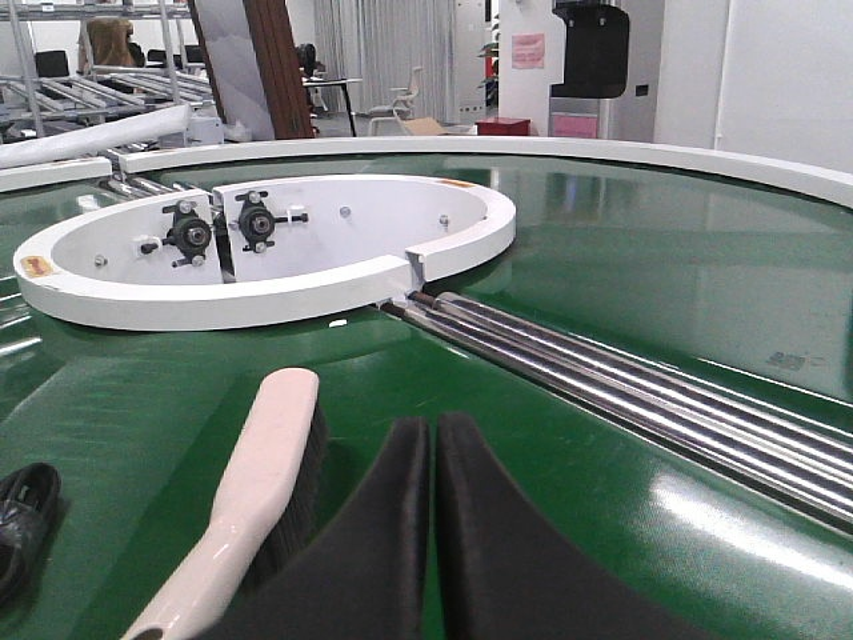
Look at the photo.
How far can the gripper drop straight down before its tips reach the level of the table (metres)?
0.179 metres
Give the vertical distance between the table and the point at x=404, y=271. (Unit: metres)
0.030 metres
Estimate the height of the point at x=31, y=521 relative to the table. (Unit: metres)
0.027 metres
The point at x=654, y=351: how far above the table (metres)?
0.000 metres
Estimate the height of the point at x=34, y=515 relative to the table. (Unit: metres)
0.027 metres
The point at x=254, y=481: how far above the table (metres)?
0.088 metres
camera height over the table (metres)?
0.250 metres
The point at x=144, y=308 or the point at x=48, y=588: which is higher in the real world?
The point at x=144, y=308
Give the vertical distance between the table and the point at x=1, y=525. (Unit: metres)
0.036 metres
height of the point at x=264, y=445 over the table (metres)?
0.086 metres
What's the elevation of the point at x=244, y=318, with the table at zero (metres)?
0.016 metres
